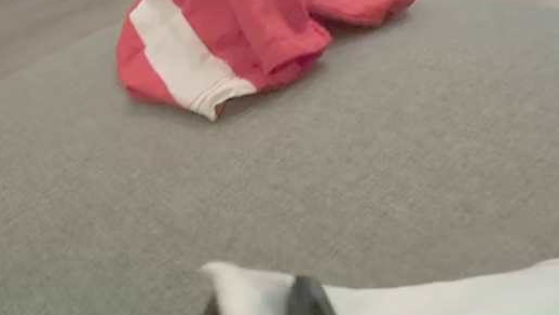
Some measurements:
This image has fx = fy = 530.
How far is point (112, 161) located from point (365, 54)? Report lengths in mm. Roughly is fine. Number only. -> 172
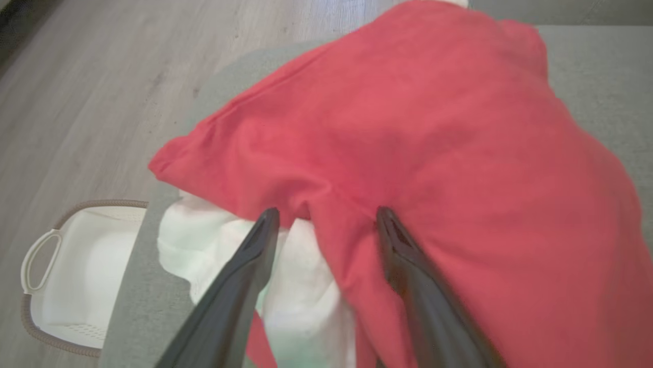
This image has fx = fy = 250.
How far is point (147, 252) located from point (177, 33)? Report lengths in mm. Roughly is fine. Number only. -> 1112
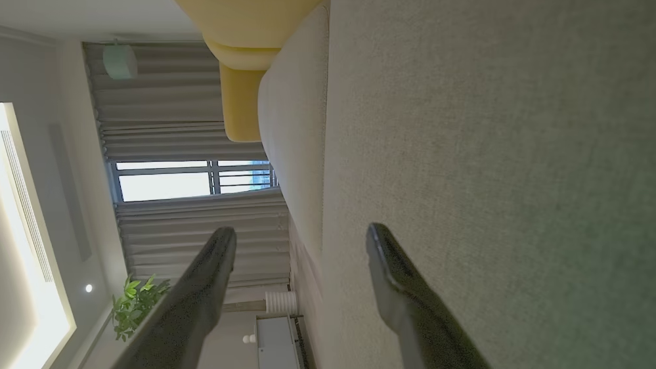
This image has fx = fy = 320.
How far is point (435, 333) located from point (56, 355)? Report lengths in mm. Roughly is fine. Number only. -> 3919
